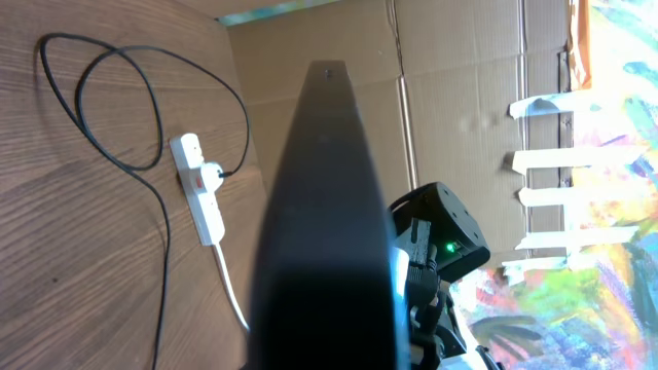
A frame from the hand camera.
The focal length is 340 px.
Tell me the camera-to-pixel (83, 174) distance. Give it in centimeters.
~39 centimetres
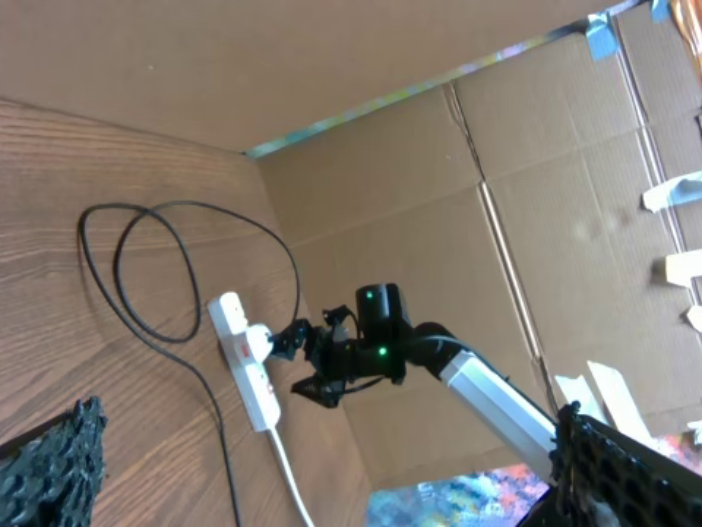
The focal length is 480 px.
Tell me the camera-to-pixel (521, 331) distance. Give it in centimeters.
~100 centimetres
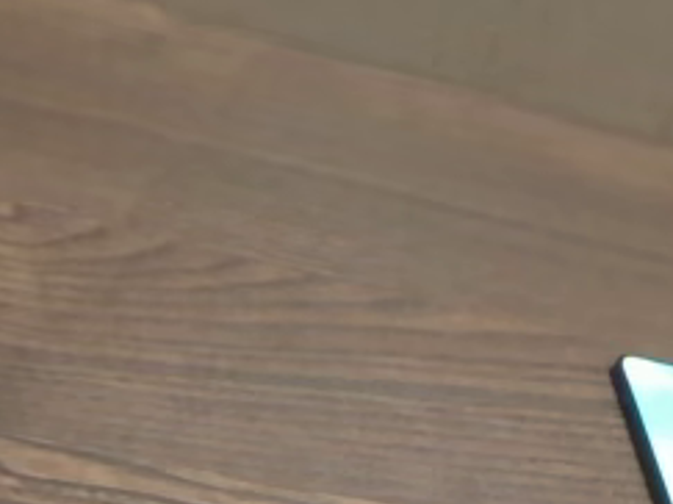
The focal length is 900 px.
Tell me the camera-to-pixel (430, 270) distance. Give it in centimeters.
~44 centimetres
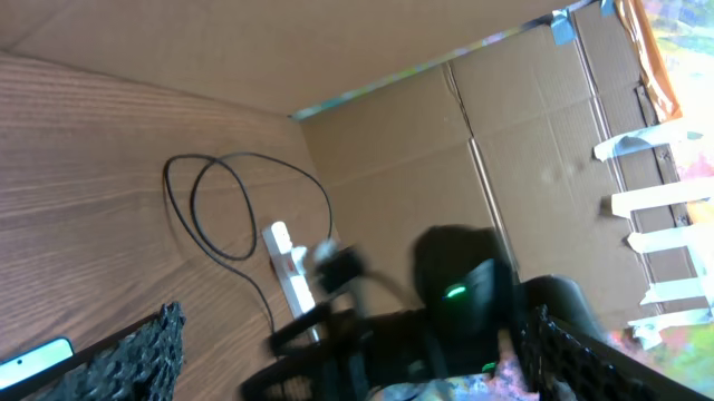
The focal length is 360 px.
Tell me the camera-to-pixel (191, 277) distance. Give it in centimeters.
~48 centimetres
